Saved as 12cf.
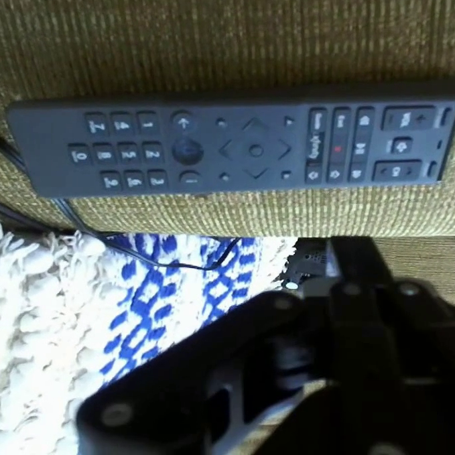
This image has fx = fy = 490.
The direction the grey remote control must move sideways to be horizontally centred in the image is left.
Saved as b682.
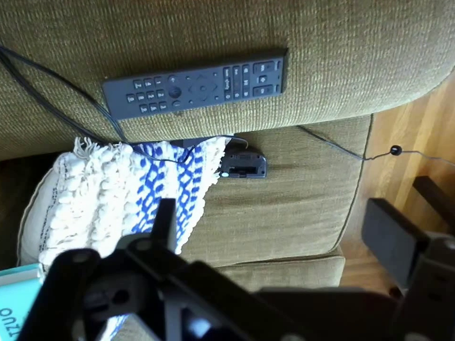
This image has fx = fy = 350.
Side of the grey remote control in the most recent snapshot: left.
